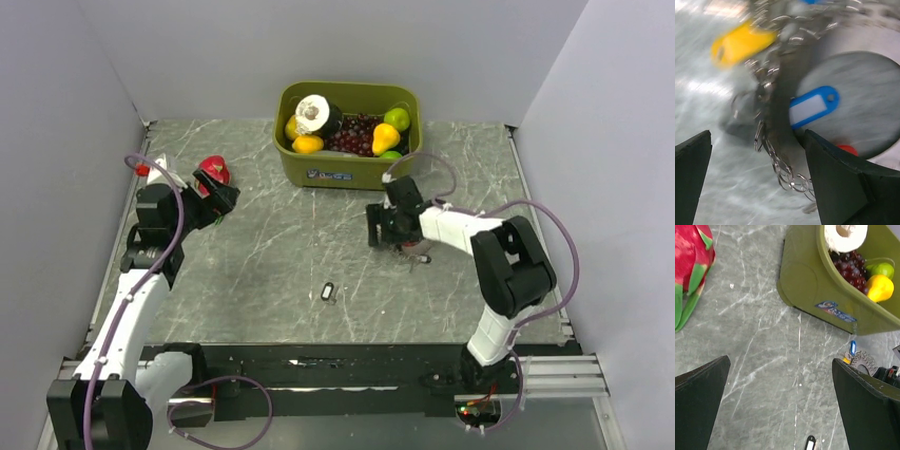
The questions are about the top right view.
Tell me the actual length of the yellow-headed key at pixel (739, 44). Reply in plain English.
At full length, the yellow-headed key at pixel (739, 44) measures close to 45 millimetres.
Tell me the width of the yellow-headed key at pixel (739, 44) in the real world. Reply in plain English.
The true width of the yellow-headed key at pixel (739, 44) is 22 millimetres.
